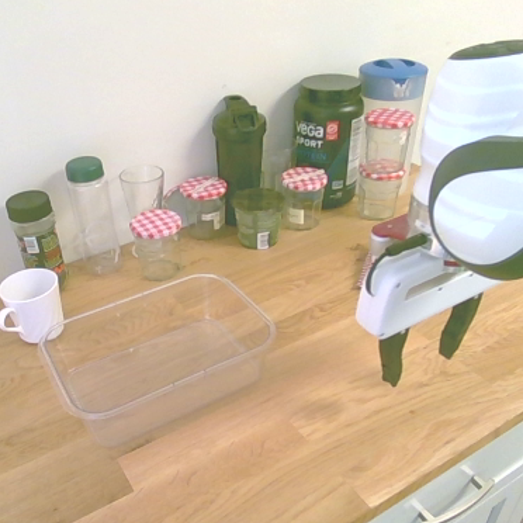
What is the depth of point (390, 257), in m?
0.51
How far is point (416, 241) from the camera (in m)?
0.51
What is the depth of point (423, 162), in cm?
49.3
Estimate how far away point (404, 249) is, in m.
0.51
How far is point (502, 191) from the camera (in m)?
0.35
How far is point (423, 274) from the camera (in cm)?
52.2
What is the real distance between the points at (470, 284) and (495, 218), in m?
0.23
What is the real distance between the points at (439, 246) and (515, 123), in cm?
12.0
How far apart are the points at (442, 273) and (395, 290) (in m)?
0.06
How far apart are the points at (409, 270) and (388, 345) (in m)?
0.11
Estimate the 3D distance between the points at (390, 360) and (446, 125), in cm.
25.4
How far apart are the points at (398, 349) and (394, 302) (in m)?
0.08
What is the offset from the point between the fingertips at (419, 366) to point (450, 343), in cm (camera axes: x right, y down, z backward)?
3.6, -2.6, -0.1
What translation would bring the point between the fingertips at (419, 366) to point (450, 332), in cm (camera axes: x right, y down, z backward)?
3.4, -3.9, 0.5
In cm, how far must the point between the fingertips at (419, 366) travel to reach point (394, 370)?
5.8
